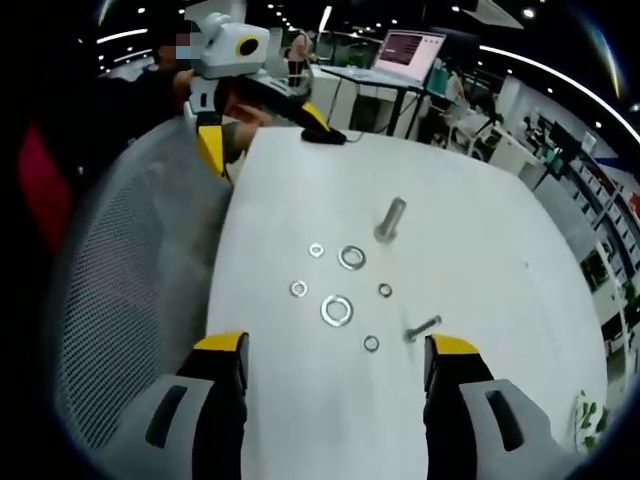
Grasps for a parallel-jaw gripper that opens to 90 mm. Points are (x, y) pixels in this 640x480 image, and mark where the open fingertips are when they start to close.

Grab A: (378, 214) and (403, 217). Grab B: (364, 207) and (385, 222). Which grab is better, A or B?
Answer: A

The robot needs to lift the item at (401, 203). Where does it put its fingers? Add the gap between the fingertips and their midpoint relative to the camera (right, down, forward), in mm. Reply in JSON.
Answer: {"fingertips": [[381, 210], [403, 228]], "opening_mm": 39, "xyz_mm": [86, -34, 271]}

